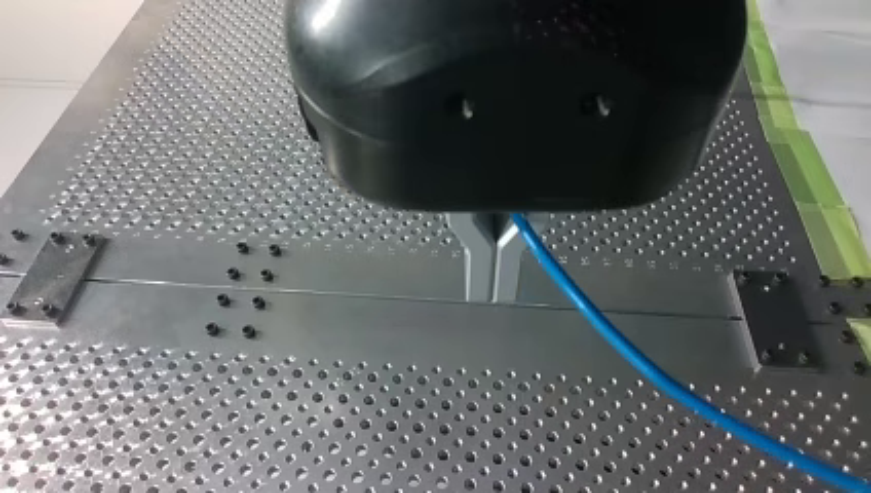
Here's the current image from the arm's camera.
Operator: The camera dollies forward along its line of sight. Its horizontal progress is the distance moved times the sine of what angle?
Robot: 41°
